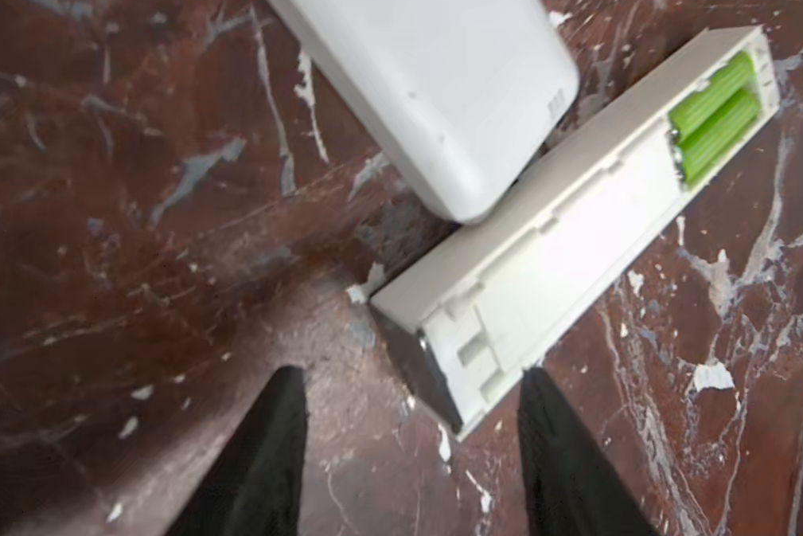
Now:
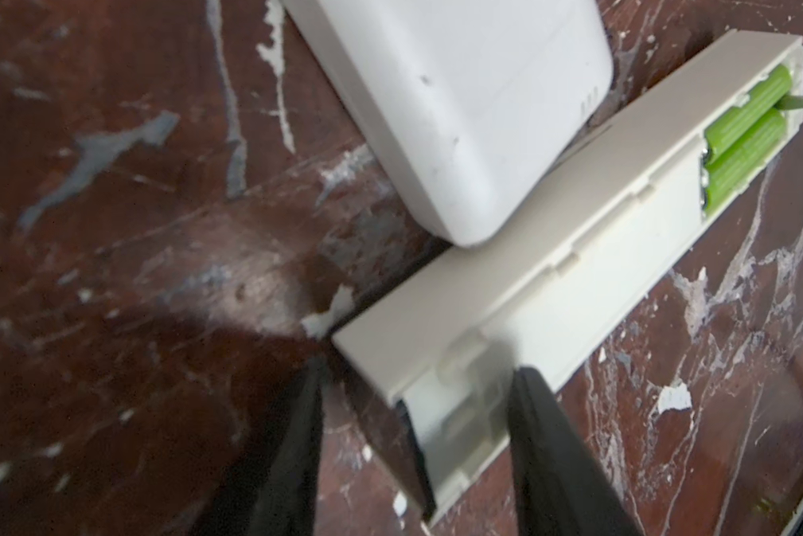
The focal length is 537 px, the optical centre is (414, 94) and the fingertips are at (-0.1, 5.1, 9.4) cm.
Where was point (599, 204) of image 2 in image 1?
[573, 179]
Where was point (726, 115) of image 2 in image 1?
[688, 99]
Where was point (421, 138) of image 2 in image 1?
[415, 140]
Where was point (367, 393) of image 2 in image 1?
[402, 346]
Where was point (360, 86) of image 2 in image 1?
[367, 106]
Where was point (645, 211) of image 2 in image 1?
[616, 182]
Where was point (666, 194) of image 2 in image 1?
[636, 168]
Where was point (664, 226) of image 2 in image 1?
[644, 198]
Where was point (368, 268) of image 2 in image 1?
[394, 249]
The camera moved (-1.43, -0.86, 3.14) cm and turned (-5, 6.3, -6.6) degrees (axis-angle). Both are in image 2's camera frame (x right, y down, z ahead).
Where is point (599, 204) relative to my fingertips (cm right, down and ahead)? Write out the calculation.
Match in image 1: (573, 179)
Lens distortion: small
Corrected for the turn = (573, 179) rotated by (5, -6.3, 6.6) degrees = (502, 144)
Shift in x = 502 - 599 = -97 px
Pixels from centre = 502 - 414 = 88 px
Depth = (focal length × move right - pixels from centre × move ahead) / shift = (537 × (-1.43) - 88 × 3.14) / (-97) = (-767.91 - 276.32) / (-97) = -1044.23 / (-97) = 10.8 cm
Right of the camera ≈ 3.7 cm
Down from the camera ≈ 2.0 cm
From the fingertips = (right, down, depth) - fingertips = (3.7, 2.0, 10.8) - (-0.1, 5.1, 9.4) = (3.8, -3.1, 1.4) cm
Between the fingers? no
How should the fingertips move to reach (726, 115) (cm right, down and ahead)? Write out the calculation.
Match in image 1: (688, 99)
Lens distortion: small
Corrected for the turn = (688, 99) rotated by (5, -6.3, 6.6) degrees = (618, 80)
Shift in x = 618 - 726 = -108 px
Pixels from centre = 618 - 414 = 204 px
Depth = (focal length × move right - pixels from centre × move ahead) / shift = (537 × (-1.43) - 204 × 3.14) / (-108) = (-767.91 - 640.56) / (-108) = -1408.47 / (-108) = 13.0 cm
Right of the camera = (x - centre x) × depth / focal length = (726 - 414) × 13.0 / 537 = 7.6 cm
Down from the camera = (y - centre y) × depth / focal length = (115 - 94) × 13.0 / 537 = 0.5 cm
From the fingertips = (right, down, depth) - fingertips = (7.6, 0.5, 13.0) - (-0.1, 5.1, 9.4) = (7.7, -4.6, 3.6) cm
Between the fingers? no
